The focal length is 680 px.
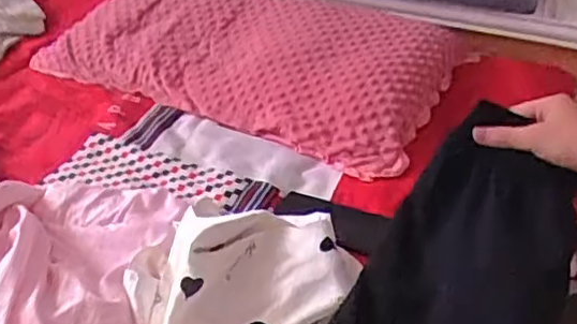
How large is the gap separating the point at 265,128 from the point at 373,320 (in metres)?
0.456

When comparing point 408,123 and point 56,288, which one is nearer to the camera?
point 56,288

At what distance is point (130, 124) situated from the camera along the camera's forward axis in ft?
3.561

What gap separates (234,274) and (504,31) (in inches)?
28.32

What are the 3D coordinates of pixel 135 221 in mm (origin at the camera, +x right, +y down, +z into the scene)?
(-187, 73, 824)

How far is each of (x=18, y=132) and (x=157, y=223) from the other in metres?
0.390

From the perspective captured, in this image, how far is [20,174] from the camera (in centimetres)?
101.2

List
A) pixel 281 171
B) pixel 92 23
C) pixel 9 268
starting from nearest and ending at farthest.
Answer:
pixel 9 268 < pixel 281 171 < pixel 92 23

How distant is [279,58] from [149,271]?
0.474 m

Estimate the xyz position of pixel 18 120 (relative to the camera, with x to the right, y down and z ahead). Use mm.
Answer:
(-444, -68, 1102)

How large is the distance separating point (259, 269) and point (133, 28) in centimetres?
66.4

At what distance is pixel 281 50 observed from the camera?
3.668 ft

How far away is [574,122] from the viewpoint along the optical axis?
0.620m

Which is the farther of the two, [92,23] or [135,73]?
[92,23]

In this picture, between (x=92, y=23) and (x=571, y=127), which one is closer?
(x=571, y=127)

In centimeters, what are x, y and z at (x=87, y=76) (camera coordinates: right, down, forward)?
(-35.5, -15.1, 118.8)

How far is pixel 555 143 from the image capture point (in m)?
0.643

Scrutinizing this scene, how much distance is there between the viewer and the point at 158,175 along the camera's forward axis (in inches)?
39.28

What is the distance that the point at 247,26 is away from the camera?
121.1cm

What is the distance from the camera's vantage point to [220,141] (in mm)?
1039

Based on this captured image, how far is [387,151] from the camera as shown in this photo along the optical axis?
98.1 cm

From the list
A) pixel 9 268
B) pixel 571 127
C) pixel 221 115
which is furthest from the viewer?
pixel 221 115

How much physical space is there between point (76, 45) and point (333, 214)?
63.6 centimetres
